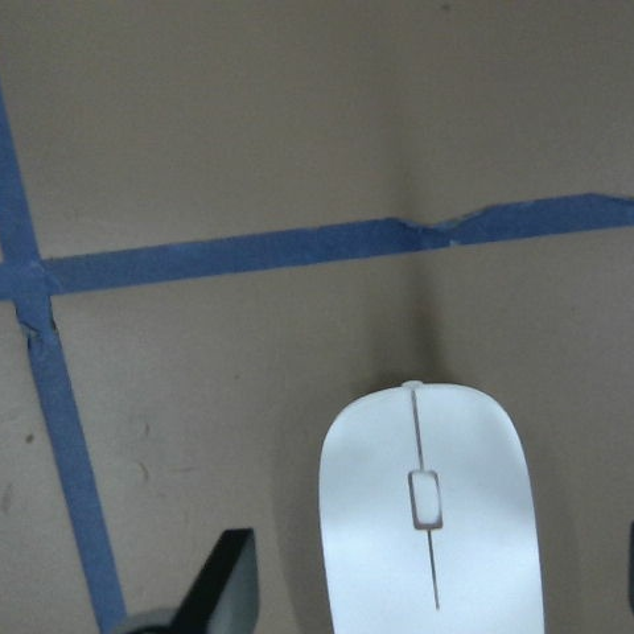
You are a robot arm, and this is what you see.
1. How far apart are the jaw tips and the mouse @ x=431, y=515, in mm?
6 mm
